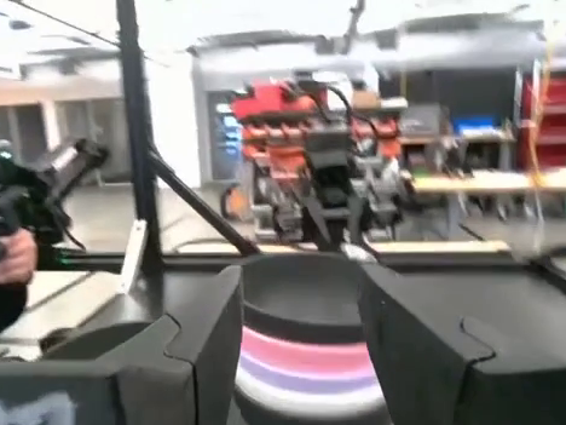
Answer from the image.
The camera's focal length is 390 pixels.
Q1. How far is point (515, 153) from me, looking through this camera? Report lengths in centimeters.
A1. 400.0

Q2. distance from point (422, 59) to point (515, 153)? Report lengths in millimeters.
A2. 1362

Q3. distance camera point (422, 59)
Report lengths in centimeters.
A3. 426.8

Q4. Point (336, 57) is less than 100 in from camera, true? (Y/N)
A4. N.

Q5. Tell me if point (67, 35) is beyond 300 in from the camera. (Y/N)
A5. N.

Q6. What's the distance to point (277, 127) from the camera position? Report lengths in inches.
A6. 102.8

